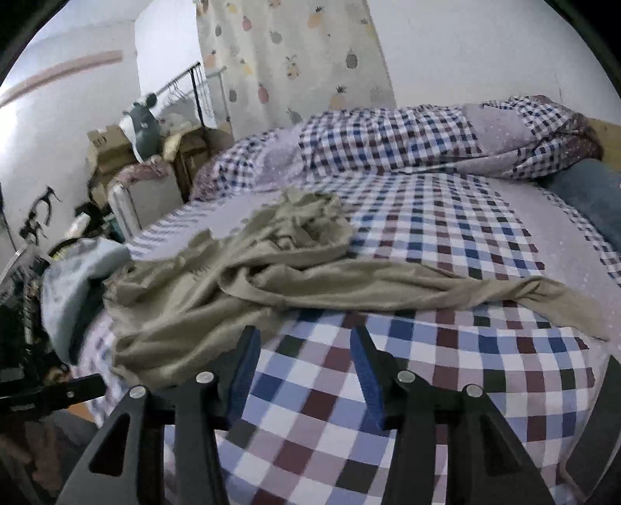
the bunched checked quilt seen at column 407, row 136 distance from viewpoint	25.8 in.
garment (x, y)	column 248, row 280
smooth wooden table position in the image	Not visible.
